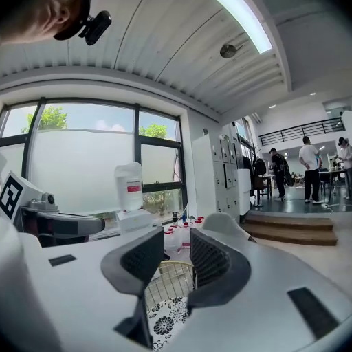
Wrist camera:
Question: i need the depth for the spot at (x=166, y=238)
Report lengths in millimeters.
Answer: Approximately 1206 millimeters.

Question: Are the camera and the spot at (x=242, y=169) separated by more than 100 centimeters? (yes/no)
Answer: Yes.

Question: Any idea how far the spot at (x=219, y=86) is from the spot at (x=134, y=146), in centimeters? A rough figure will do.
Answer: Approximately 194 centimeters.

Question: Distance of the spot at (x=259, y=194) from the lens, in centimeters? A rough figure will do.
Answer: Approximately 242 centimeters.

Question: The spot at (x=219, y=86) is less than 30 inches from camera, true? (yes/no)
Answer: No.

